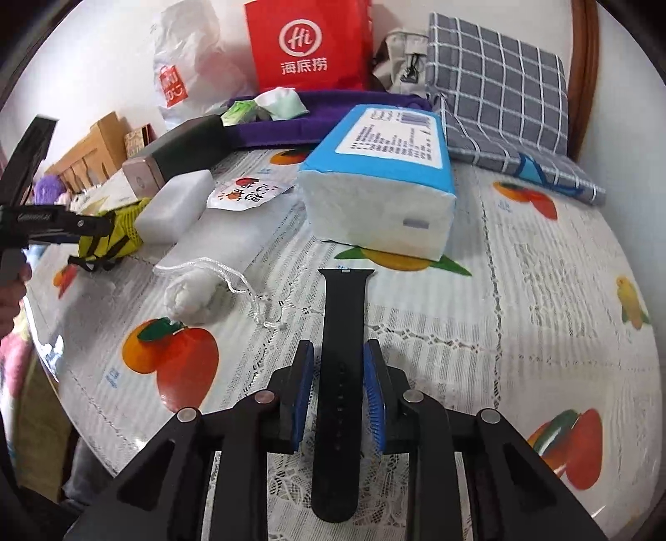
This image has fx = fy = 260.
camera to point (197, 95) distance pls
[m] 0.366 meters.
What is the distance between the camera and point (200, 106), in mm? 392 millimeters.
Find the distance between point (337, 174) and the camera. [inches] 5.1 inches.
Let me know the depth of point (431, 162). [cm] 13.0 centimeters.
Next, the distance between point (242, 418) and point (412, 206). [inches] 4.9 inches.
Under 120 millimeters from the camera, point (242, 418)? Yes.
